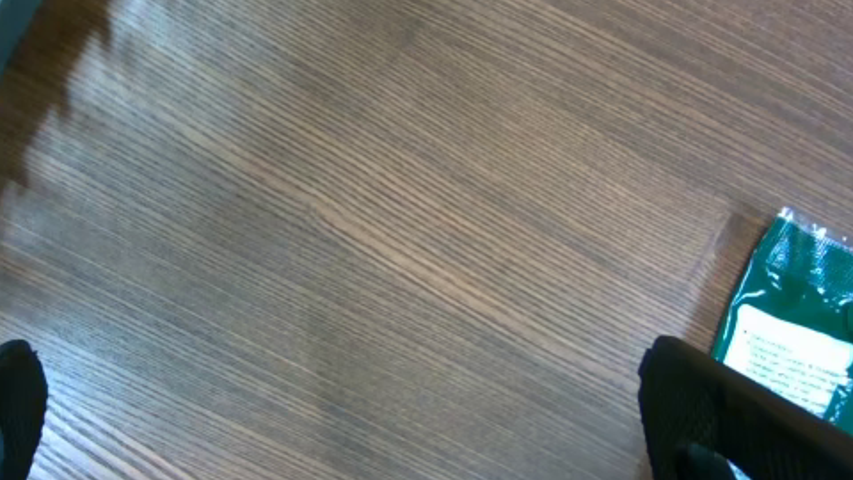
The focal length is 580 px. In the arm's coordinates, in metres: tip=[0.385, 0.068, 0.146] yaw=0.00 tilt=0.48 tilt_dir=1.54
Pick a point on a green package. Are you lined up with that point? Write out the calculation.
Green package: pixel (816, 326)
Going straight down, the gripper lands at: (337, 252)
Offset right in the image ≈ 0.211 m
Offset up in the image ≈ -0.030 m
Image right, in the arm's axes = (cos(yaw), sin(yaw)) = (cos(0.00), sin(0.00)) = (1.000, 0.000)
Image up, in the arm's axes = (-sin(yaw), cos(yaw)) = (0.000, 1.000)
Move = offset right · image right + offset up · image up = 0.211 · (1.000, 0.000) + (-0.030) · (0.000, 1.000) = (0.211, -0.030) m
New position = tip + move = (0.385, 0.068) + (0.211, -0.030) = (0.596, 0.038) m
Distance to move = √(0.211² + (-0.030)²) = 0.213 m
Lined up (within 0.02 m)? 0.213 ≥ 0.02, so no
